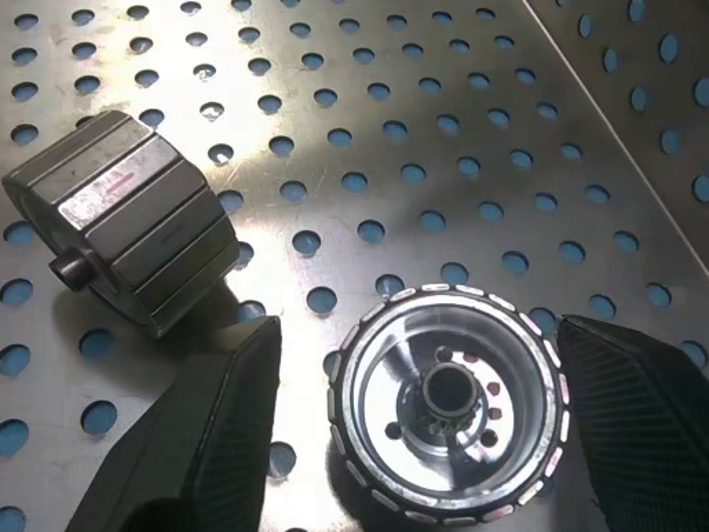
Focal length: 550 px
So how far away from us is pixel x=39, y=306 in this picture?
about 11.3 cm
Along the viewing direction, how far away is pixel x=673, y=298?
about 12.5 cm
From the camera's point of view, which is nearer: pixel x=132, y=54 or pixel x=80, y=419?
pixel x=80, y=419
Pixel x=523, y=66 closer than pixel x=72, y=150? Return a boolean.
false
I want to know how far pixel x=577, y=349 is from the camera.
about 10.3 cm
